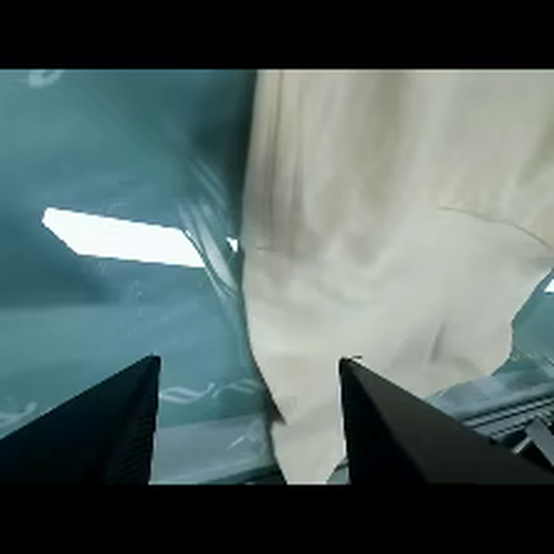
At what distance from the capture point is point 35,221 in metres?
0.142

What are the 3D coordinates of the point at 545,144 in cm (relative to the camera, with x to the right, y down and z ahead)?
(11.6, -5.8, 24.1)

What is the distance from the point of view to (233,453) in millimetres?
286

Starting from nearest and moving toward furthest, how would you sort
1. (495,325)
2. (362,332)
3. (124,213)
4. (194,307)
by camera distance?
(124,213) < (194,307) < (362,332) < (495,325)

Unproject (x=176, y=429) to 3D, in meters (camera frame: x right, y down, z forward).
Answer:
(-0.033, 0.058, 0.241)

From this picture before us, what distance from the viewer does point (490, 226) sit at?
10.37 inches

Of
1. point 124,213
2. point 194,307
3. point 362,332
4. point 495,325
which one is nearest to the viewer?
point 124,213

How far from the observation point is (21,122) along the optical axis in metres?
0.124

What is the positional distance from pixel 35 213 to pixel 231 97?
0.055m

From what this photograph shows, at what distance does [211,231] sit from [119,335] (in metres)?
0.044

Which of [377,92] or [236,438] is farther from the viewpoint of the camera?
[236,438]

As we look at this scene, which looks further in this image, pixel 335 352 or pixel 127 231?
pixel 335 352

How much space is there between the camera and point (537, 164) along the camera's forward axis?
246mm

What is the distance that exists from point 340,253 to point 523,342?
274 millimetres

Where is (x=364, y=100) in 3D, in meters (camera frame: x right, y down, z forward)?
(0.031, -0.054, 0.173)

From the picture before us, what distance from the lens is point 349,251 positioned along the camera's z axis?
21.1 cm

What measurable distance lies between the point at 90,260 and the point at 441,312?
0.637 feet

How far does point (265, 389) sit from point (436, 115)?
0.134 m

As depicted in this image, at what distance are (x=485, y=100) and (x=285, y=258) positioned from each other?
8.7 centimetres

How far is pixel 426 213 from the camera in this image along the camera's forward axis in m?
0.226

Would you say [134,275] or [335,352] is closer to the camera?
[134,275]

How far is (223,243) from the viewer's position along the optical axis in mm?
183

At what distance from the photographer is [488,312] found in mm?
330
